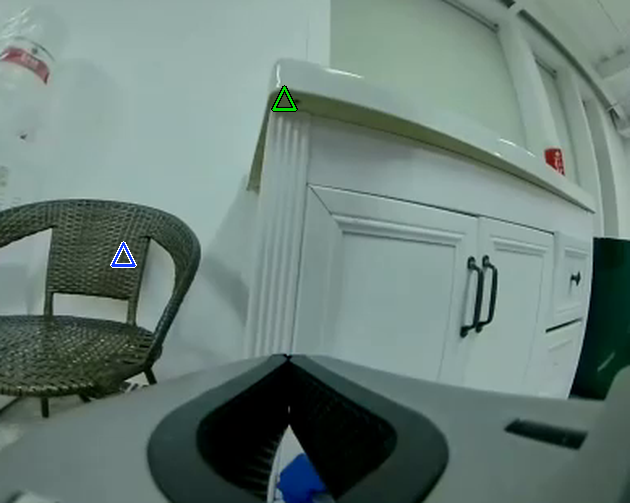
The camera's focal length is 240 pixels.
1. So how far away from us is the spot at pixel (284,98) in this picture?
Roughly 9.9 inches.
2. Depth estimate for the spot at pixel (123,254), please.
About 21.2 inches.
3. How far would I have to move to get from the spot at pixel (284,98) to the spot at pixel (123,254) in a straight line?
I'd say 23.0 inches.
